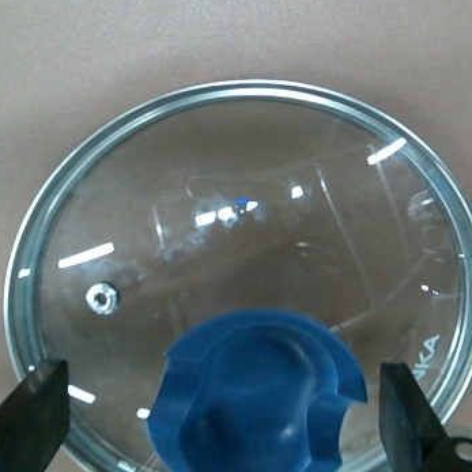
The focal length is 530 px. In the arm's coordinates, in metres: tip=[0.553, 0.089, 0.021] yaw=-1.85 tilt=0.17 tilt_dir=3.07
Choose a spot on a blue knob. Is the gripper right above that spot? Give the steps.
Blue knob: at (264, 406)
Going straight down, the gripper lands at: (226, 372)
Offset right in the image: about 0.011 m
Offset up in the image: about 0.003 m
Image right, in the arm's axes = (cos(yaw), sin(yaw)) = (cos(-1.85), sin(-1.85)) = (-0.276, -0.961)
Image up, in the arm's axes = (-sin(yaw), cos(yaw)) = (0.961, -0.276)
Move = offset right * image right + offset up * image up = 0.011 * (-0.276, -0.961) + 0.003 * (0.961, -0.276) = (0.000, -0.011) m
New position = tip + move = (0.553, 0.089) + (0.000, -0.011) = (0.553, 0.078) m
Length of the move = sqrt(0.000^2 + (-0.011)^2) = 0.011 m
Lined up (within 0.02 m)? 0.011 < 0.02, so yes
